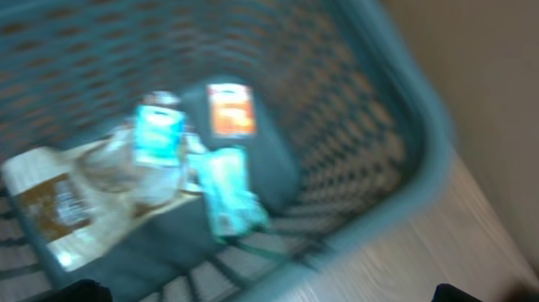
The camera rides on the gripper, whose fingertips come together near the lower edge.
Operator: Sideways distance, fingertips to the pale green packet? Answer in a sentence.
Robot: The lateral move that lines the hand up with the pale green packet is 4.3 cm left.
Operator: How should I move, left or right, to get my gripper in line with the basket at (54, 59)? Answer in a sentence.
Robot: With the gripper as reference, the basket sits to the left.
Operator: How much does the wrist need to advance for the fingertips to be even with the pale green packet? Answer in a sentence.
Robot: Depth-wise, along the approach, the pale green packet lies in front of the fingers by 31.7 cm.
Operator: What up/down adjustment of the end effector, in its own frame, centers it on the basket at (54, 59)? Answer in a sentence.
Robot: In the gripper's frame, the vertical correction needed to align with the basket at (54, 59) is 3.7 cm up.
